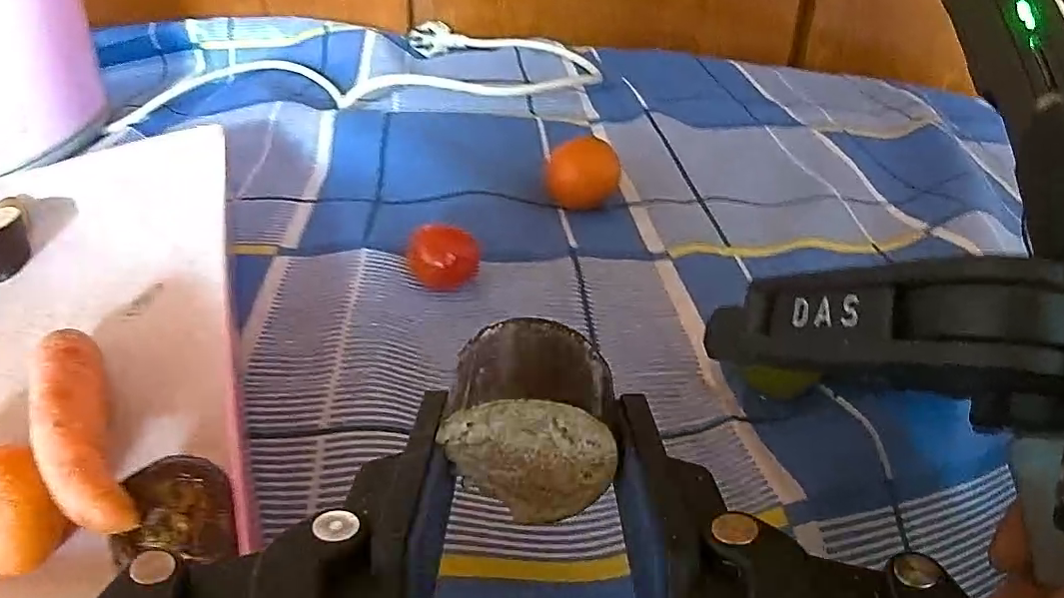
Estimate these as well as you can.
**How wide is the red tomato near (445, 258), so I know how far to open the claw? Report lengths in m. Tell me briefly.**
Looks like 0.029m.

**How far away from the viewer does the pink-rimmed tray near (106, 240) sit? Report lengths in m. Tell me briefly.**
Estimated at 0.256m.

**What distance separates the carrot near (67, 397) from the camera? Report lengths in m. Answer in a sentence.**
It's 0.135m away.

